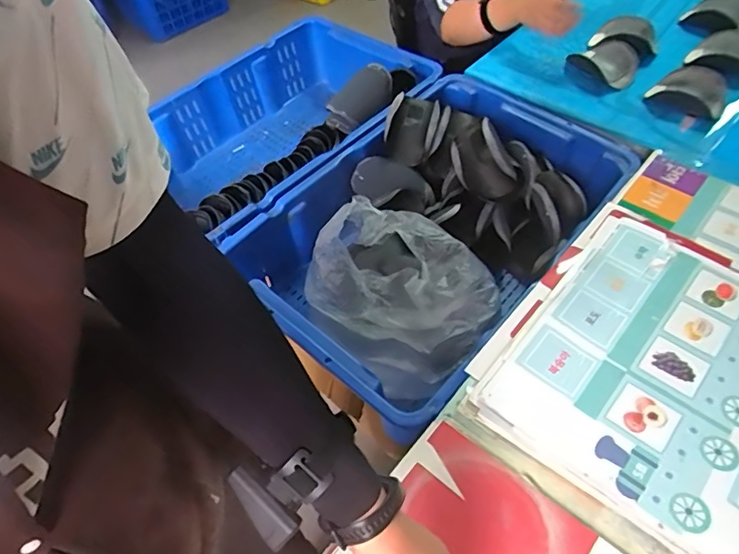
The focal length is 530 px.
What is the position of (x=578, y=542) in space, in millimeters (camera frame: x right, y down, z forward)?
(221, 281, 557)

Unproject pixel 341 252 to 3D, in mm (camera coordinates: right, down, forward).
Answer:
(-42, -36, 786)

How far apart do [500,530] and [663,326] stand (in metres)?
0.364

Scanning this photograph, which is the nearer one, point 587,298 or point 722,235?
point 587,298

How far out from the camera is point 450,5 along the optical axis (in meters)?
1.257

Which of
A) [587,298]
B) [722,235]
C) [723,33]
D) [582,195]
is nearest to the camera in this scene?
[587,298]

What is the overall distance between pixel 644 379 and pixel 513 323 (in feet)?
0.574

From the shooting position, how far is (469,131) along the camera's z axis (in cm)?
101.0

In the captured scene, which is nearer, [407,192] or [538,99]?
[407,192]

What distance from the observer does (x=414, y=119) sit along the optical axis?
1.034 m

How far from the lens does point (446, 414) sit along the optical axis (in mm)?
659

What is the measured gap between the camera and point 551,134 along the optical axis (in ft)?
3.431

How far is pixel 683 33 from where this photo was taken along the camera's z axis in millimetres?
1279

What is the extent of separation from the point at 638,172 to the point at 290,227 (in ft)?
2.070

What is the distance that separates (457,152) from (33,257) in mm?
851

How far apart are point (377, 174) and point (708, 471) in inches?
27.15

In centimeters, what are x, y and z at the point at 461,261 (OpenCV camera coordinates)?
(14.6, -2.4, 83.5)

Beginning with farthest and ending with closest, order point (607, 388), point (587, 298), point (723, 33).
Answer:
point (723, 33)
point (587, 298)
point (607, 388)

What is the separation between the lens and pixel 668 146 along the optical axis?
101.0cm

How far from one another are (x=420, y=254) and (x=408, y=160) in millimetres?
282

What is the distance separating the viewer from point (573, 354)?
0.691 metres

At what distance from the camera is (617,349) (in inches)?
27.37

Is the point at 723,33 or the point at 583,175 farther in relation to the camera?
the point at 723,33
